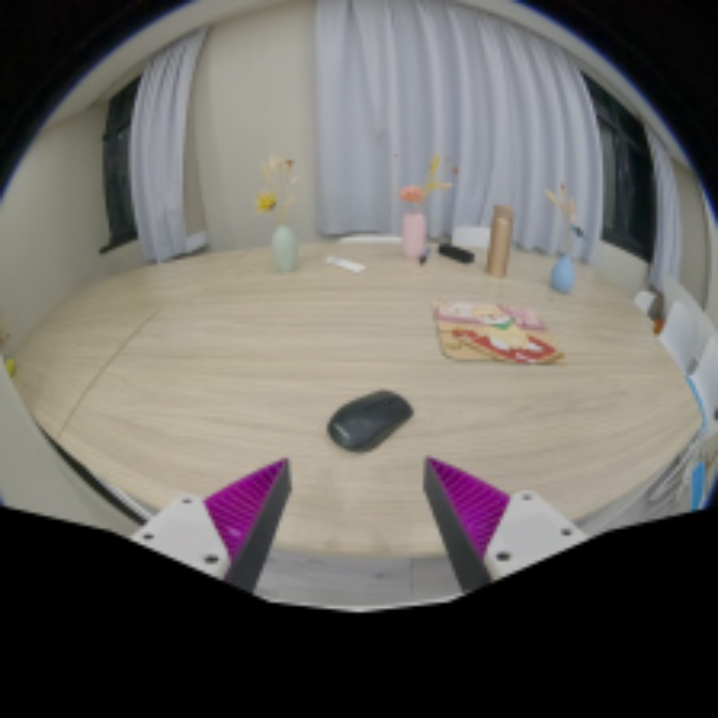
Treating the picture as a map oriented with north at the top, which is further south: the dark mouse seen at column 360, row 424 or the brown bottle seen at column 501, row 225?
the dark mouse
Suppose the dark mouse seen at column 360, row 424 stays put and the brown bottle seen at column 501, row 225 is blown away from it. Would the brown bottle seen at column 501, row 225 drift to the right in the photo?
yes
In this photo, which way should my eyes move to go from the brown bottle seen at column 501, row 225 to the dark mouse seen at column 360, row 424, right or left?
left
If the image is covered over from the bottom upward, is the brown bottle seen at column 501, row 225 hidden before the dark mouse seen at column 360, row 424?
no
